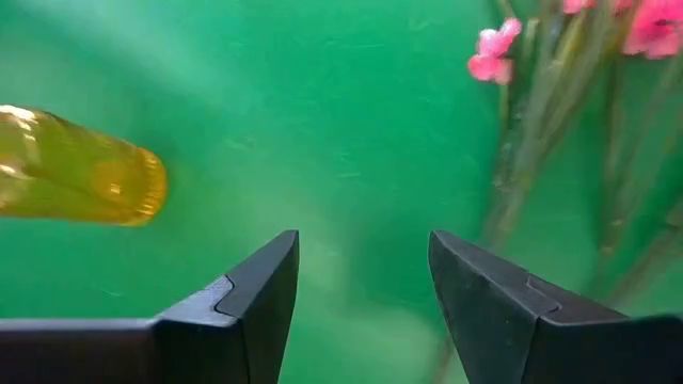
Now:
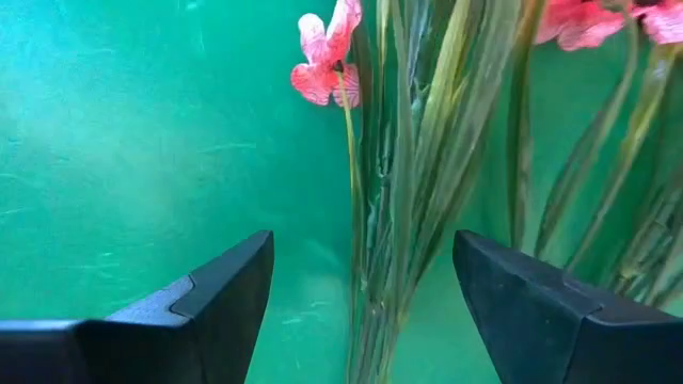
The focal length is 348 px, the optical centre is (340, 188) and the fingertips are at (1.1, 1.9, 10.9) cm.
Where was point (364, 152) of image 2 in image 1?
[510, 107]
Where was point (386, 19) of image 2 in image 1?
[534, 35]
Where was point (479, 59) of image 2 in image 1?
[589, 46]
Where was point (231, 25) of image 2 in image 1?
[438, 38]
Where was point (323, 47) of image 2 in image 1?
[492, 45]
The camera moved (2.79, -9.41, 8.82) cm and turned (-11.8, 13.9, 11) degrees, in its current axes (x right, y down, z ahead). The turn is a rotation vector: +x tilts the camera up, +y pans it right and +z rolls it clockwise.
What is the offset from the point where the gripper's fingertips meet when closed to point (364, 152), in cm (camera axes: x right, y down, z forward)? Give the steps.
Match in image 1: (510, 107)
Lens distortion: small
Corrected for the turn = (510, 107) rotated by (11.8, -13.9, -11) degrees = (399, 13)
Shift in y = 13 - 152 = -139 px
Pixels from centre = 13 - 188 = -175 px
Depth = (focal length * move down - pixels from centre * move ahead) / shift = (348 * (-9.41) - (-175) * 8.82) / (-139) = (-3274.68 - (-1543.5)) / (-139) = -1731.18 / (-139) = 12.5 cm
Right of the camera = (x - centre x) * depth / focal length = (364 - 340) * 12.5 / 348 = 0.9 cm
Down from the camera = (y - centre y) * depth / focal length = (152 - 188) * 12.5 / 348 = -1.3 cm
From the fingertips = (right, down, depth) - fingertips = (0.9, -1.3, 12.5) - (1.1, 1.9, 10.9) = (-0.2, -3.2, 1.6) cm
Between the fingers? no
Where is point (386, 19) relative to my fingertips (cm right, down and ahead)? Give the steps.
Match in image 1: (534, 35)
Lens distortion: small
Corrected for the turn = (534, 35) rotated by (11.8, -13.9, -11) degrees = (413, -69)
Shift in y = -69 - 19 = -88 px
Pixels from centre = -69 - 188 = -257 px
Depth = (focal length * move down - pixels from centre * move ahead) / shift = (348 * (-9.41) - (-257) * 8.82) / (-88) = (-3274.68 - (-2266.74)) / (-88) = -1007.94 / (-88) = 11.5 cm
Right of the camera = (x - centre x) * depth / focal length = (386 - 340) * 11.5 / 348 = 1.5 cm
Down from the camera = (y - centre y) * depth / focal length = (19 - 188) * 11.5 / 348 = -5.6 cm
From the fingertips = (right, down, depth) - fingertips = (1.5, -5.6, 11.5) - (1.1, 1.9, 10.9) = (0.4, -7.5, 0.6) cm
Between the fingers? no
